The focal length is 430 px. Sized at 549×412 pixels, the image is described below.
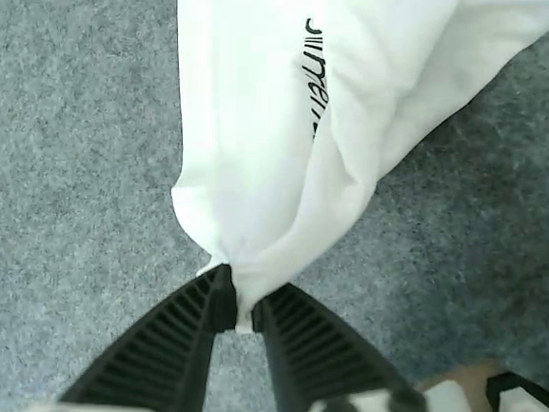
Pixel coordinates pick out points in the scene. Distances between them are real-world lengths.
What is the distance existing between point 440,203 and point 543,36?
0.277 feet

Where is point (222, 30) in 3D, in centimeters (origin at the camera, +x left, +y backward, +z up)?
(2.6, -21.0, 8.6)

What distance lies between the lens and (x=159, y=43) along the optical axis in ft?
0.794

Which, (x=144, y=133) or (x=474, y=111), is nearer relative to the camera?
(x=474, y=111)

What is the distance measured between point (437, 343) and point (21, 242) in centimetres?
25.1

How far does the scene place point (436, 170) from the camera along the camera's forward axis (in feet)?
0.674

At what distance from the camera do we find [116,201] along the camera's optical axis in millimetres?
252

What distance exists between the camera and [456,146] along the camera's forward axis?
203mm

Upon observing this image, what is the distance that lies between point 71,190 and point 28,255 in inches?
2.10

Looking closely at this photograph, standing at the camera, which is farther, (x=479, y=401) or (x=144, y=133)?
(x=144, y=133)

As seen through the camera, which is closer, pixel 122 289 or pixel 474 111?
pixel 474 111

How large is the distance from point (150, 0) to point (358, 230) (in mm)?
173

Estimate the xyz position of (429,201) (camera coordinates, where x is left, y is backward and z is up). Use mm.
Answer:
(-74, -207, 2)

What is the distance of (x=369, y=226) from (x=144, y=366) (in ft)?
0.483

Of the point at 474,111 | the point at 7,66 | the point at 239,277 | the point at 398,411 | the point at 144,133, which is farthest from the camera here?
the point at 7,66

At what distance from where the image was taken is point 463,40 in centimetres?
17.7

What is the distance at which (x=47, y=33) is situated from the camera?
26.2cm

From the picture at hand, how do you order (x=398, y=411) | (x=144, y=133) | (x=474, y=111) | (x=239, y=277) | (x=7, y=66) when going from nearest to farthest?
(x=398, y=411), (x=239, y=277), (x=474, y=111), (x=144, y=133), (x=7, y=66)

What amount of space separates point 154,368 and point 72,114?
0.705 feet

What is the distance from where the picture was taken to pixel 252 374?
0.232m

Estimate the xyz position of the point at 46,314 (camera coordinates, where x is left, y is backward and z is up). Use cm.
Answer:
(14.4, -26.9, -6.8)

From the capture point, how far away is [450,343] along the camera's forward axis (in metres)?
0.205

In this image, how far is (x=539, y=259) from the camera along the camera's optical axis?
0.195 m
